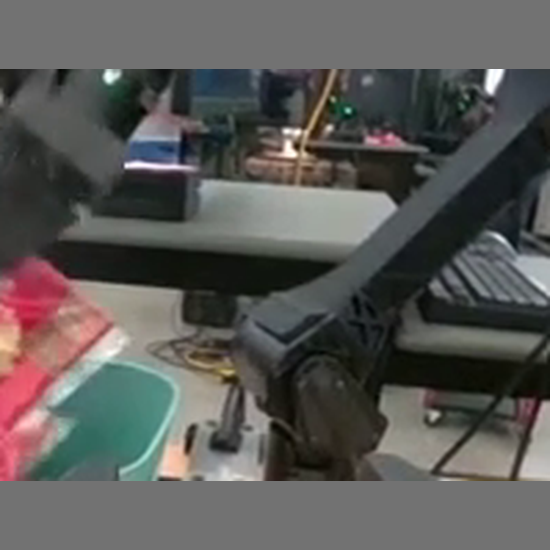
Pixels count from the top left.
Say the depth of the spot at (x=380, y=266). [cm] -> The spot at (x=380, y=266) sits about 55.5cm away.
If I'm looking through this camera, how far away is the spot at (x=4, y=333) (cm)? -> It's roughly 42.4cm from the lens.
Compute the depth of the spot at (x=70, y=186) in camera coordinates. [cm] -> 38.9cm or so.
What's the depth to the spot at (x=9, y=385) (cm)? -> About 42.0cm from the camera.
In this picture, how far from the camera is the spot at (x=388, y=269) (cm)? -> 55.6cm.
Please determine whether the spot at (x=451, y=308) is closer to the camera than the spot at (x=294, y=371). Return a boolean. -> False
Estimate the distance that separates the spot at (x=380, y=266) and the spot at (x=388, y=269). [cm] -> Best guess: 0.5cm.
